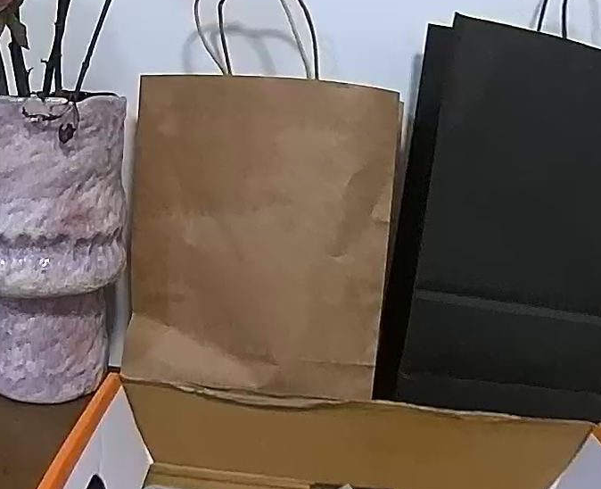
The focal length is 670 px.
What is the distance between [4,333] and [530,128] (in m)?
0.43

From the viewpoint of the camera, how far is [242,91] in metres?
0.51

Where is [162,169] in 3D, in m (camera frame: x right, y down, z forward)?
(-0.110, -0.063, 0.528)

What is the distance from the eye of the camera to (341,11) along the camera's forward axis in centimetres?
54.5

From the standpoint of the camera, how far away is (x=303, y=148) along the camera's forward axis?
1.670ft

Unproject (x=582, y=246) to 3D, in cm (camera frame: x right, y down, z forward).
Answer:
(21.0, -0.5, 46.8)

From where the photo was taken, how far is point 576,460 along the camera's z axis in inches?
16.43

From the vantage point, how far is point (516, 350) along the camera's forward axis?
0.48 metres

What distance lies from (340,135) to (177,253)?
15.9 cm

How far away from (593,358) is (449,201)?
6.74 inches

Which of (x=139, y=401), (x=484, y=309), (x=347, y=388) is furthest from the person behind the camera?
(x=347, y=388)

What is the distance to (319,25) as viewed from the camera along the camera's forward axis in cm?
54.7

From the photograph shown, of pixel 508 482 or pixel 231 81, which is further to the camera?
pixel 231 81

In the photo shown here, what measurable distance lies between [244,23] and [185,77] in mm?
76

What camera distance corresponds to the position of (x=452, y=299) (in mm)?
477

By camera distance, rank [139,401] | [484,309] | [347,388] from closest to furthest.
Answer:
[139,401]
[484,309]
[347,388]

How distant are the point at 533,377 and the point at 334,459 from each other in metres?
0.18

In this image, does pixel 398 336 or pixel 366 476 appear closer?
pixel 366 476

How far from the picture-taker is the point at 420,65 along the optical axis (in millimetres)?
553

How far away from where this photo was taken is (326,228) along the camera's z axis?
512 mm

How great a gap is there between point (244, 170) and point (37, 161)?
15.7 cm

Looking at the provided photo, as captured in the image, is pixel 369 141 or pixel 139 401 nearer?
pixel 139 401

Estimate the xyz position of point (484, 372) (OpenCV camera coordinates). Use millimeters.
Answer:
(141, 94, 487)
